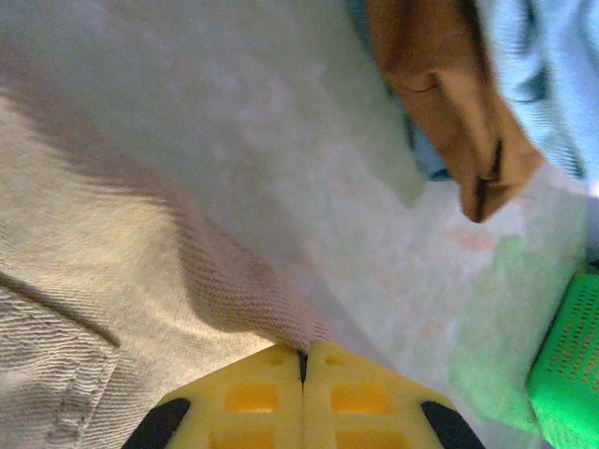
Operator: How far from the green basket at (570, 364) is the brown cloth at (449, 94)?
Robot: 0.482 metres.
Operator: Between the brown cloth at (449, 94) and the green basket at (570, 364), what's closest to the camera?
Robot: The brown cloth.
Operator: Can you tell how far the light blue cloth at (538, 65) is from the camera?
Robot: 0.120 metres.
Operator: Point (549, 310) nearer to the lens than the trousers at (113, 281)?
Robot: No.
